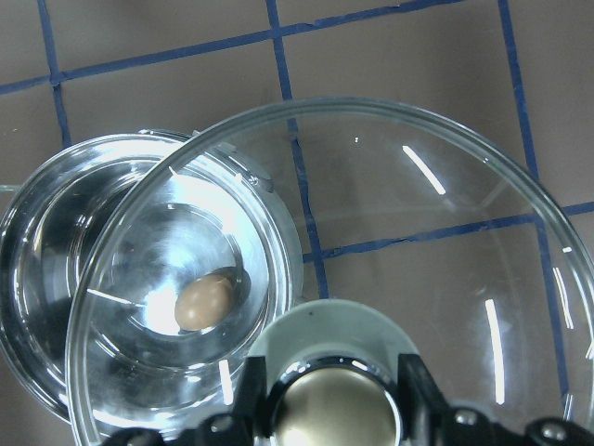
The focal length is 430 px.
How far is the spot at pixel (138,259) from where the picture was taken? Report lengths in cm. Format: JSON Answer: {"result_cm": 36.7}
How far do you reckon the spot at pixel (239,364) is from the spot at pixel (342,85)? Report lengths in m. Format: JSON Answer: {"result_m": 0.293}
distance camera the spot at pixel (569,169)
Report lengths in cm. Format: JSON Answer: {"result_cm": 44.4}
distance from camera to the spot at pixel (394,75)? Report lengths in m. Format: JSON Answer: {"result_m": 0.448}
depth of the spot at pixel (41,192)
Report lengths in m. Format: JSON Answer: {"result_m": 0.338}
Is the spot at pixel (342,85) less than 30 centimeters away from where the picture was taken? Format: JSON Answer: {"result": false}
